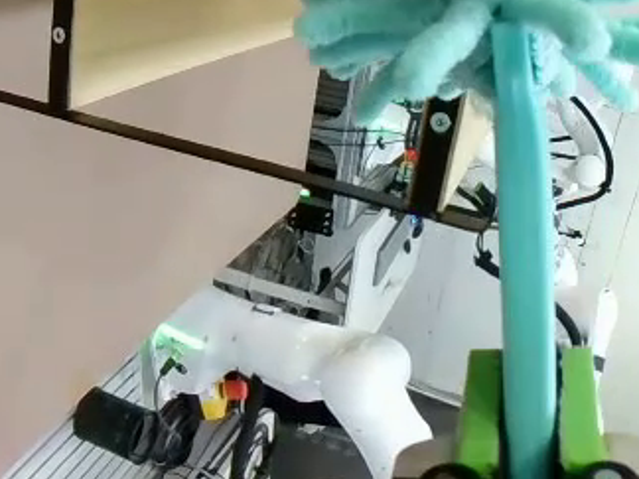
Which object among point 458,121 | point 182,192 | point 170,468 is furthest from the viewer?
point 170,468

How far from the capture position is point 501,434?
0.121 meters

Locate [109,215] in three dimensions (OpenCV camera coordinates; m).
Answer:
(-0.204, -0.021, 0.673)

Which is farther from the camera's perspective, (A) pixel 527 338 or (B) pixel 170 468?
(B) pixel 170 468

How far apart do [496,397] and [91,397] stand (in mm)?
936

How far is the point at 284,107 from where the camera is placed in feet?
3.373

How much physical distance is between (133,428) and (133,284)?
310mm

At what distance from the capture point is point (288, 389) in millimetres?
1091

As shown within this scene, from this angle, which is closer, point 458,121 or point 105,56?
point 458,121

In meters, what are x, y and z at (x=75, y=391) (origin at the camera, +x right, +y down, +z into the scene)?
(-0.248, 0.152, 0.685)

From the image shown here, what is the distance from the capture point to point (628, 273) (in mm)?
3553

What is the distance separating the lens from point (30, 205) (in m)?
0.551

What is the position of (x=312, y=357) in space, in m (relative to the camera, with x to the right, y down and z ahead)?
(-0.013, 0.177, 1.066)

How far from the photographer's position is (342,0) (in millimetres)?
142

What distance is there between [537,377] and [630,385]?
4.131 metres

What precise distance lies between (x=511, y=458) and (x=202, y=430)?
131.2cm

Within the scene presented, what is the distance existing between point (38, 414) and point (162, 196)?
0.877 ft

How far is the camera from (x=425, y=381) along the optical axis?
440.5 cm

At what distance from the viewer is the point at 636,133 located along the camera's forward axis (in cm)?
329.1

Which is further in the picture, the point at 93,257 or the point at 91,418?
the point at 91,418

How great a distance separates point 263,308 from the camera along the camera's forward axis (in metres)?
1.112

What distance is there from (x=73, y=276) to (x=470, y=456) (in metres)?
0.582

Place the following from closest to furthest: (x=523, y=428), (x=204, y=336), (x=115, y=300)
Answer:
(x=523, y=428) < (x=115, y=300) < (x=204, y=336)
